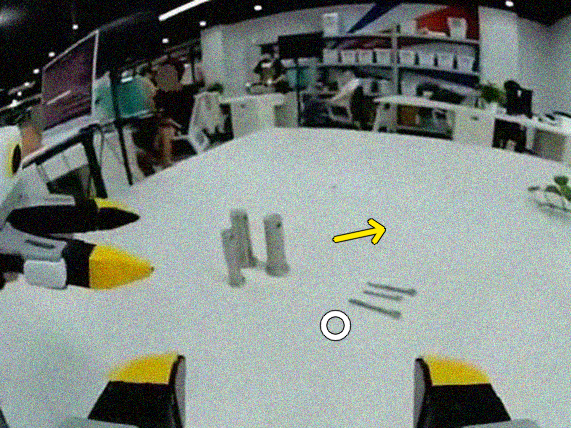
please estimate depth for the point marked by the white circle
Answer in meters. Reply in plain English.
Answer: The range from the camera to the point marked by the white circle is 0.240 metres.
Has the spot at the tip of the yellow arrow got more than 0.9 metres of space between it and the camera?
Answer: no
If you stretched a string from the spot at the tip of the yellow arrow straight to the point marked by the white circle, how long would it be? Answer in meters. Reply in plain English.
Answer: The vector from the spot at the tip of the yellow arrow to the point marked by the white circle has a length of 0.184 metres.
